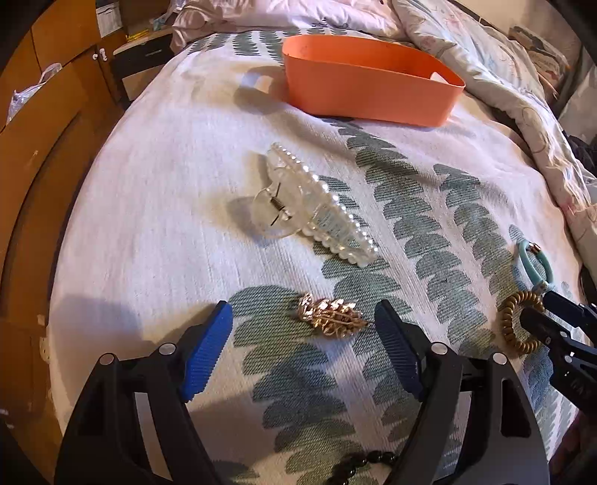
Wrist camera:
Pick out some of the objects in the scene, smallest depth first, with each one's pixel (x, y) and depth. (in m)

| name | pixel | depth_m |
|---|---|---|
| gold hair clip | [335, 318] | 0.122 |
| clear pearl claw clip | [296, 200] | 0.126 |
| white floral blanket | [159, 232] | 0.129 |
| orange plastic bin | [347, 76] | 0.161 |

